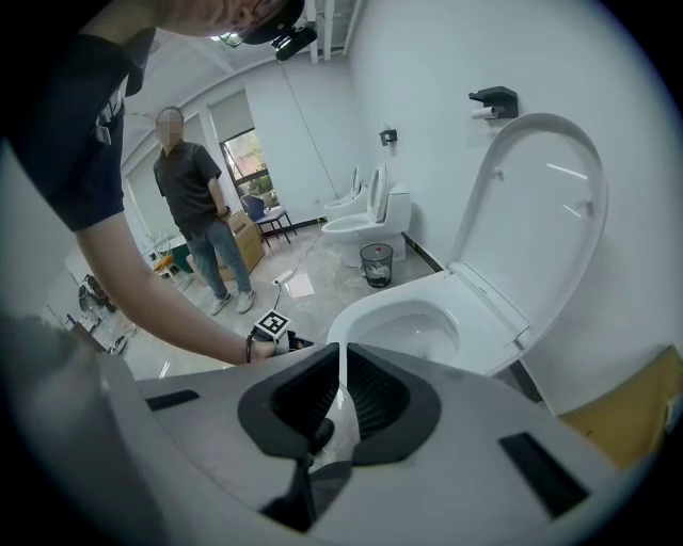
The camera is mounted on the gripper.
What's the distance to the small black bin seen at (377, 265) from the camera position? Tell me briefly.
It's roughly 1.08 m from the lens.
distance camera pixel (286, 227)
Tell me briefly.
Depth: 2.70 m.
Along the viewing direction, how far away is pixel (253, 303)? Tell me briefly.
It's about 1.32 m away.
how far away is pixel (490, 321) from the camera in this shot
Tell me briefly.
About 0.36 m from the camera.
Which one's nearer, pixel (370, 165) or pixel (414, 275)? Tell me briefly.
Pixel (414, 275).
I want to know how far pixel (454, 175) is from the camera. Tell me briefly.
It's 0.75 m away.
